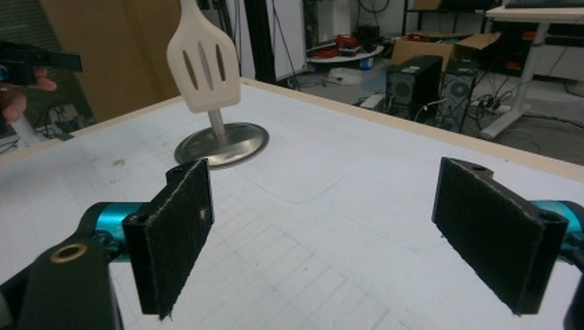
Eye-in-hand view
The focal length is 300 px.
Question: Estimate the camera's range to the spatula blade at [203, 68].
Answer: 375 mm

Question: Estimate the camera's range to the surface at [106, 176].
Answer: 429 mm

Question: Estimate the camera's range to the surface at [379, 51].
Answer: 2975 mm

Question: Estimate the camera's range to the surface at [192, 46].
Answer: 357 mm

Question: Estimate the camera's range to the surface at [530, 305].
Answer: 66 mm

